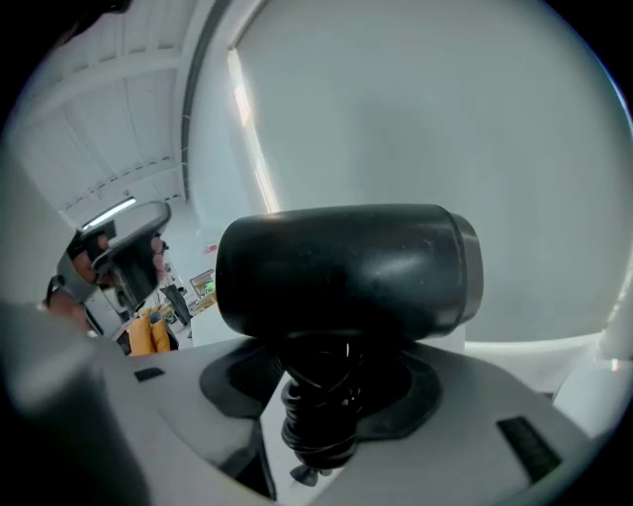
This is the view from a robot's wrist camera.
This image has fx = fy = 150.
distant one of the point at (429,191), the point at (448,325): point at (429,191)
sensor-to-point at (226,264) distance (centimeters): 7.1
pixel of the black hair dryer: (347,267)
